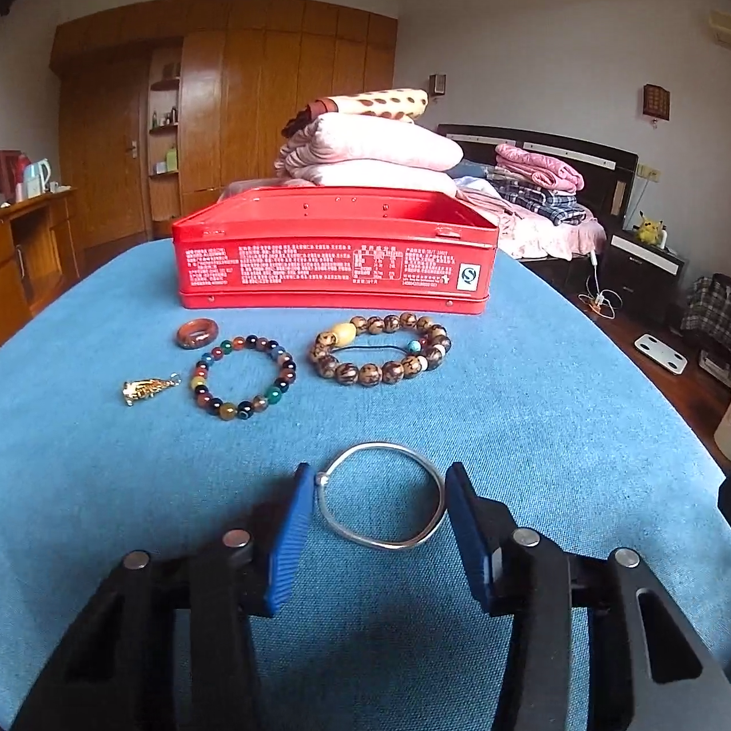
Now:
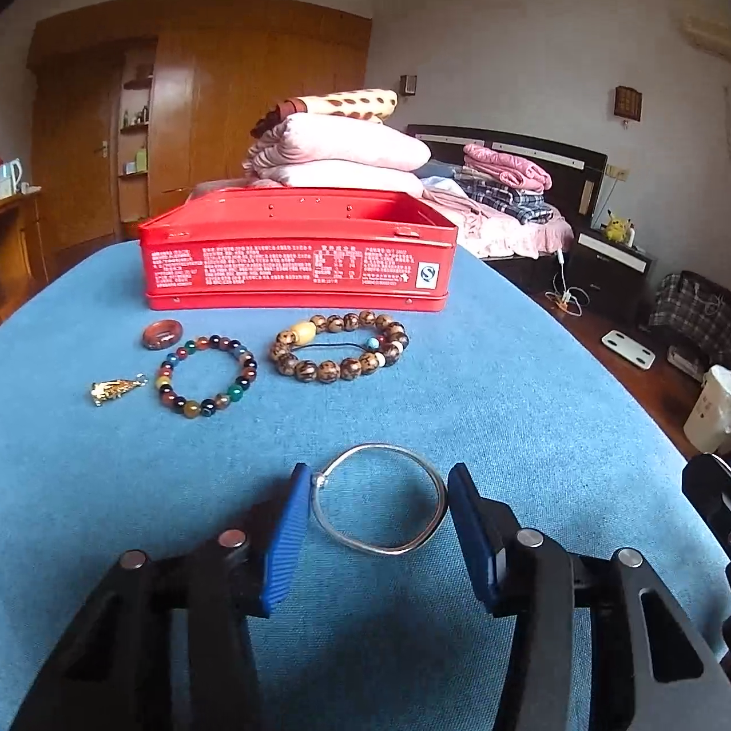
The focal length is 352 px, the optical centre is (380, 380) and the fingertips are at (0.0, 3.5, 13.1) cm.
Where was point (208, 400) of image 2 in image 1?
[245, 403]
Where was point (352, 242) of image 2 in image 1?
[391, 242]
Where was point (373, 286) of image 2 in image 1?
[413, 287]
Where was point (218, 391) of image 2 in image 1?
[255, 393]
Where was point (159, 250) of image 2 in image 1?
[193, 248]
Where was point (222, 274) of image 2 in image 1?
[259, 273]
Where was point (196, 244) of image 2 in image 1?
[231, 242]
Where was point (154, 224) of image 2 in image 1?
[187, 222]
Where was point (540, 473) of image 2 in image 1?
[583, 483]
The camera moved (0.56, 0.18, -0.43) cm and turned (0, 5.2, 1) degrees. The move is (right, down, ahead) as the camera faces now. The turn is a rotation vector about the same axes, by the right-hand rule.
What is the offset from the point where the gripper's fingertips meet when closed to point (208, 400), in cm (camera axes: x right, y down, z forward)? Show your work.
In image 1: (245, 403)
Lens distortion: too large to triangulate
Estimated depth ≈ 15.0 cm
Right of the camera ≈ -8.0 cm
Down from the camera ≈ 0.9 cm
Offset = (right, down, depth) − fingertips = (-8.0, 0.9, 15.0) − (0.0, 3.5, 13.1) = (-8.0, -2.6, 1.9) cm
Would closing now pinch that exact spot? no
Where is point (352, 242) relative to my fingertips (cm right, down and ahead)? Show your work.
In image 1: (391, 242)
Lens distortion: small
Without the rotation = (391, 242) rotated by (0, -5.2, -1) degrees = (357, 242)
Shift in x = 357 − 352 = 5 px, too small to triangulate
Estimated depth ≈ 22.8 cm
Right of the camera ≈ -1.9 cm
Down from the camera ≈ -9.5 cm
Offset = (right, down, depth) − fingertips = (-1.9, -9.5, 22.8) − (0.0, 3.5, 13.1) = (-1.9, -13.0, 9.7) cm
Would closing now pinch that exact spot? no
